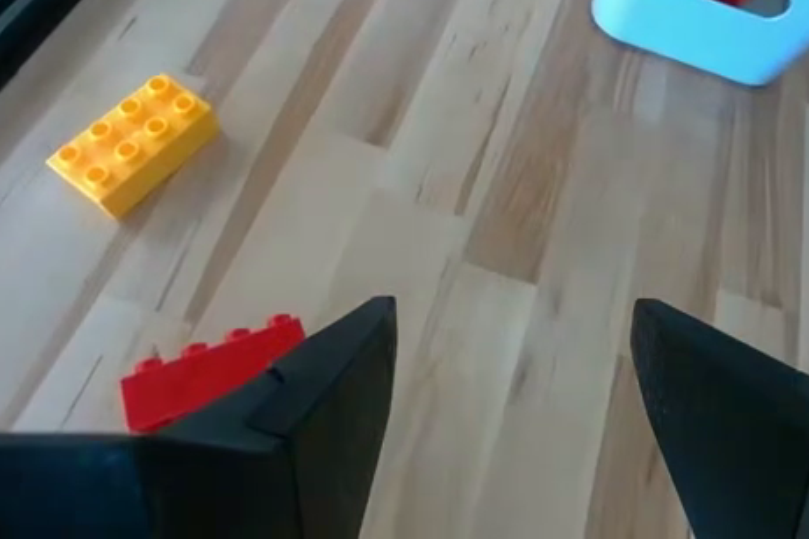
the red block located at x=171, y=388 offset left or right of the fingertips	4.6 inches left
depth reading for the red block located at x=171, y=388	7.8 inches
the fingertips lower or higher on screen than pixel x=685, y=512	higher
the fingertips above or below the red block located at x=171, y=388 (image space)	above
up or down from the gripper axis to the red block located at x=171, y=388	down
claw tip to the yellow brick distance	8.5 inches
